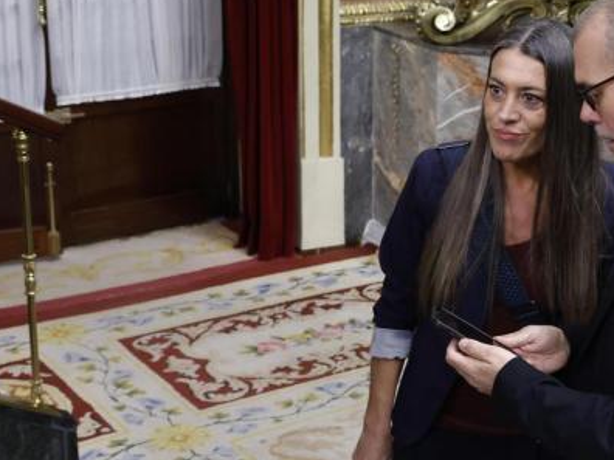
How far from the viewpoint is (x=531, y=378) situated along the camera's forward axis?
2102 mm

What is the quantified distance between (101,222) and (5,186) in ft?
1.75

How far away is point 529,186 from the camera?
2587 millimetres

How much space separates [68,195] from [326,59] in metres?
1.39

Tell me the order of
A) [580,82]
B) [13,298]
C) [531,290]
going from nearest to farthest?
[580,82] < [531,290] < [13,298]

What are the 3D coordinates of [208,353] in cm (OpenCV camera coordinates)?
(-39, 49, 529)

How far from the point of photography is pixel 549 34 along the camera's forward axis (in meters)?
2.47

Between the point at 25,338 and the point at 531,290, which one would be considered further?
the point at 25,338

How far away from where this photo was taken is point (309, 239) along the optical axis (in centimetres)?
638

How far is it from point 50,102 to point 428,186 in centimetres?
383

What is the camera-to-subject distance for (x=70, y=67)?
6072 millimetres

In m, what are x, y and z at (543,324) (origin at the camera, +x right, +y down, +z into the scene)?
(0.44, 0.18, 2.49)

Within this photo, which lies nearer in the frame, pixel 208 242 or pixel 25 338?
pixel 25 338

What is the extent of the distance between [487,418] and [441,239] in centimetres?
36

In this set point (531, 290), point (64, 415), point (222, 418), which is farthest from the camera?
point (222, 418)

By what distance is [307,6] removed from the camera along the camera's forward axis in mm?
6032

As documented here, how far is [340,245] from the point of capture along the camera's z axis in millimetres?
6465

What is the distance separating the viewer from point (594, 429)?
199 centimetres

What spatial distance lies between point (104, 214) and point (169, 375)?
1.65 meters

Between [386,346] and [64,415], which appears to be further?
[64,415]

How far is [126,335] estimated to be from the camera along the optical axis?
216 inches

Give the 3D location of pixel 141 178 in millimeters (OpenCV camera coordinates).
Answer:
(-808, -251, 6652)

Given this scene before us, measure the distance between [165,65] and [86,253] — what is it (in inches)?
38.4
